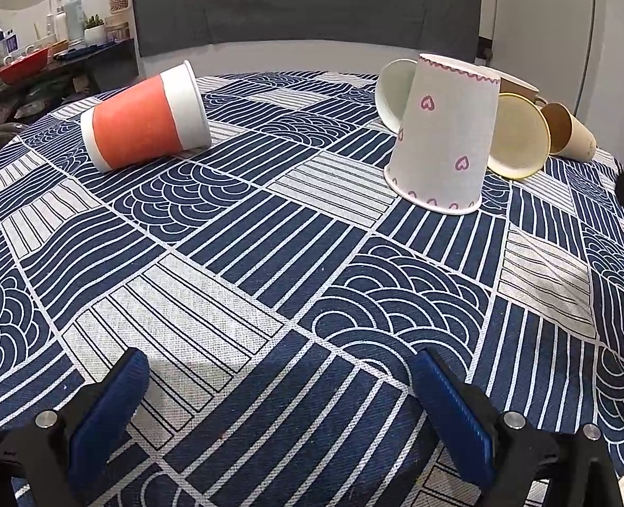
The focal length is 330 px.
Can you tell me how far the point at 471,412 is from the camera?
7.4 centimetres

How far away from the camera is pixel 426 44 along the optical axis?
92.3 centimetres

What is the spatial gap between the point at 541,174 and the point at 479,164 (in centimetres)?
16.9

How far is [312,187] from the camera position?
0.210 meters

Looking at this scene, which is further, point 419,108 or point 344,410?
point 419,108

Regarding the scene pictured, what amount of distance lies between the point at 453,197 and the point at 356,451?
0.161 meters

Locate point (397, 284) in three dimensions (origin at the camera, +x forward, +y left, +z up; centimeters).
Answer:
(15.2, -4.1, -1.5)

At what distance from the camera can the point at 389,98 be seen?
29.7cm

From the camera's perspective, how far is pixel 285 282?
0.488 ft

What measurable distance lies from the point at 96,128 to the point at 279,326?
0.623 ft

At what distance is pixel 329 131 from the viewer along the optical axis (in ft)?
0.933

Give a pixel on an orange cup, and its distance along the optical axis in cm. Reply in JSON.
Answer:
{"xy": [148, 119], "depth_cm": 19.2}

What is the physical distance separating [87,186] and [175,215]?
0.097m

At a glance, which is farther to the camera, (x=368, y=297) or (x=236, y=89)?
(x=236, y=89)

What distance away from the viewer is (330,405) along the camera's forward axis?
107 millimetres

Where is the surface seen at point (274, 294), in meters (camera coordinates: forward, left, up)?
(0.143, 0.016, -0.018)

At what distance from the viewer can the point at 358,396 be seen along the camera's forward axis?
0.364ft

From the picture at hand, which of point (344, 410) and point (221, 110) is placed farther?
point (221, 110)
